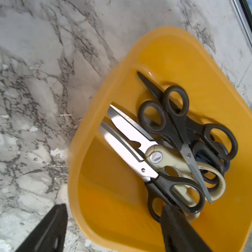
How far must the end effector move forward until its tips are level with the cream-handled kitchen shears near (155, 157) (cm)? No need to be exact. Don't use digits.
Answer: seven centimetres
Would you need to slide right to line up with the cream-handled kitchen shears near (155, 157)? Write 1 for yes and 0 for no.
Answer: 1
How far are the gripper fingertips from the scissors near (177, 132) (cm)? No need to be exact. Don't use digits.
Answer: eleven centimetres
